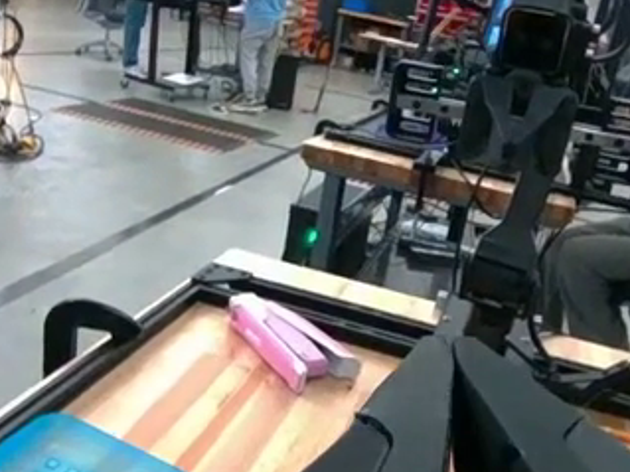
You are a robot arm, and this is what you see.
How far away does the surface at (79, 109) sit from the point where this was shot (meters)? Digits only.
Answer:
5.415
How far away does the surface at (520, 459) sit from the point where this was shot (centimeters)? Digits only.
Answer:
6.2
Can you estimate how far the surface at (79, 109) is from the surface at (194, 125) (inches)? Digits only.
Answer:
35.3
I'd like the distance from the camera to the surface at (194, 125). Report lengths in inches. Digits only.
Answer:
213.0
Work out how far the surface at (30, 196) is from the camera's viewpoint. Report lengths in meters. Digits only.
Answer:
3.605
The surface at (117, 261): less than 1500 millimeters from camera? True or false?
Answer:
false
